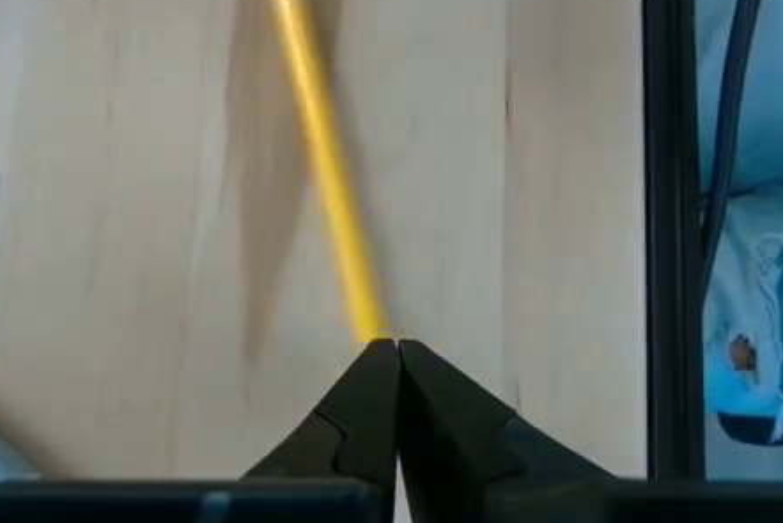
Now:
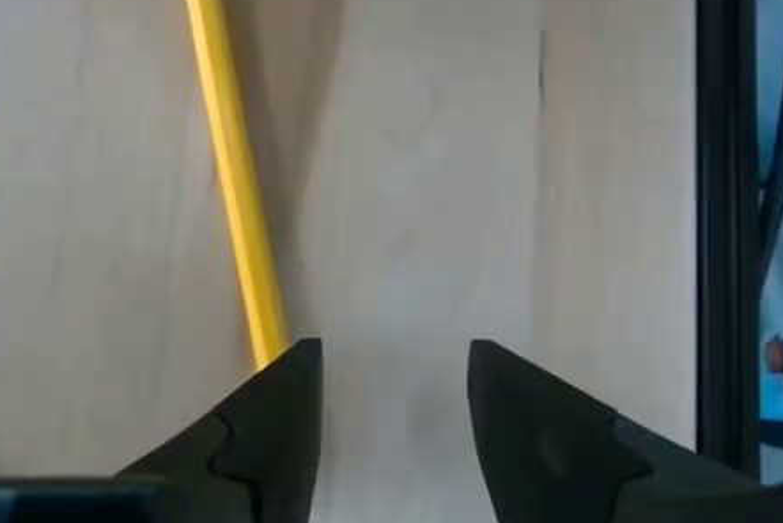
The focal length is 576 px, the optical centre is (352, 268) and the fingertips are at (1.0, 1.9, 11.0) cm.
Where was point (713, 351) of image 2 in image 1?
[660, 348]
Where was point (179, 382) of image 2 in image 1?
[197, 373]
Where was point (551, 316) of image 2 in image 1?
[517, 316]
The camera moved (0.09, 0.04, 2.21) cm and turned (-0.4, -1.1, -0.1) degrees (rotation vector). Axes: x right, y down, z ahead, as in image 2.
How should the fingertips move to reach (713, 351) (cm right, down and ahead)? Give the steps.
Match in image 1: (660, 348)
Lens distortion: small
Without the rotation = (660, 348) rotated by (0.4, 1.1, 0.1) degrees = (674, 345)
Parallax in x = 674 - 713 = -39 px
Pixels from centre = 674 - 352 = 322 px
Depth = (focal length * move right - pixels from centre * move ahead) / parallax = (576 * 0.09 - 322 * 2.21) / (-39) = (51.84 - 711.62) / (-39) = -659.78 / (-39) = 16.9 cm
Right of the camera = (x - centre x) * depth / focal length = (713 - 352) * 16.9 / 576 = 10.6 cm
Down from the camera = (y - centre y) * depth / focal length = (351 - 268) * 16.9 / 576 = 2.4 cm
Offset = (right, down, depth) - fingertips = (10.6, 2.4, 16.9) - (1.0, 1.9, 11.0) = (9.6, 0.5, 5.9) cm
Between the fingers? no
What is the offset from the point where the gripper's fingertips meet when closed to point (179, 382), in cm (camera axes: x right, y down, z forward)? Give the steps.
Match in image 1: (197, 373)
Lens distortion: small
Without the rotation = (197, 373) rotated by (0.4, 1.1, 0.1) degrees = (209, 368)
Parallax in x = 209 - 179 = 30 px
Pixels from centre = 209 - 352 = -143 px
Depth = (focal length * move right - pixels from centre * move ahead) / parallax = (576 * 0.09 - (-143) * 2.21) / 30 = (51.84 - (-316.03)) / 30 = 367.87 / 30 = 12.3 cm
Right of the camera = (x - centre x) * depth / focal length = (179 - 352) * 12.3 / 576 = -3.7 cm
Down from the camera = (y - centre y) * depth / focal length = (382 - 268) * 12.3 / 576 = 2.4 cm
Offset = (right, down, depth) - fingertips = (-3.7, 2.4, 12.3) - (1.0, 1.9, 11.0) = (-4.7, 0.5, 1.3) cm
Between the fingers? maybe
